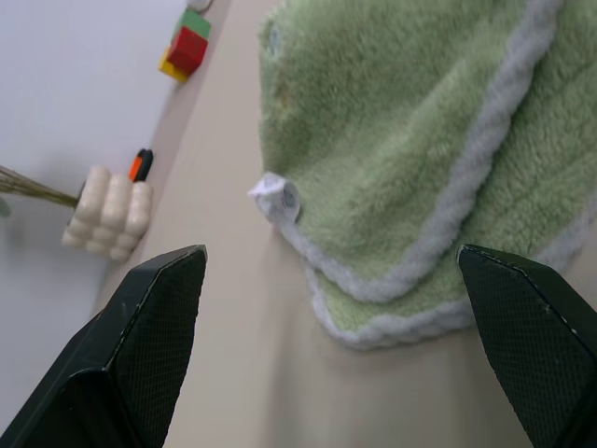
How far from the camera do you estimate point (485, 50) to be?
8.4 cm

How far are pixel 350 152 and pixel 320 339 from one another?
0.232 feet

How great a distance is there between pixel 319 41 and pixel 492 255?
8.0 centimetres

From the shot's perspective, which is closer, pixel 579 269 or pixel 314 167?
pixel 579 269

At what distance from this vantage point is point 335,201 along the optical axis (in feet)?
0.421

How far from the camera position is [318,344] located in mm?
141

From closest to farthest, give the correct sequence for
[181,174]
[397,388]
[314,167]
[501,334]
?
[501,334]
[397,388]
[314,167]
[181,174]

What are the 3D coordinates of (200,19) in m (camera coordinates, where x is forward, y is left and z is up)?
(0.527, 0.142, 0.300)

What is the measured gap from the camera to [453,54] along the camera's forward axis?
91mm

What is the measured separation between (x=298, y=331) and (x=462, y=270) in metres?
0.080

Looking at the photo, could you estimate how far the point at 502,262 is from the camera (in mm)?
78

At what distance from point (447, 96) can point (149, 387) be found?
0.302 ft

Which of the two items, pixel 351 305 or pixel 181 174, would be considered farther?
pixel 181 174

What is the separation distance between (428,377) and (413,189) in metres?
0.052

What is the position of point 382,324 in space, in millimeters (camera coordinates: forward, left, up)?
(114, -26, -30)

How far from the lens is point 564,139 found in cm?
8.3

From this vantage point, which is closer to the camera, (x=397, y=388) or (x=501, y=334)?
(x=501, y=334)

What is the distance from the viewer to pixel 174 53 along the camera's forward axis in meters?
0.496

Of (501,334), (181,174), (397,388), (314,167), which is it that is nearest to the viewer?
(501,334)

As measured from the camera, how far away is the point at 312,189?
0.144 m

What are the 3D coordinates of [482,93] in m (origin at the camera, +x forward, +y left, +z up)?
(0.085, -0.043, 0.031)

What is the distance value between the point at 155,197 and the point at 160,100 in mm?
228

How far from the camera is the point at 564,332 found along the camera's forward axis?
6.0 centimetres
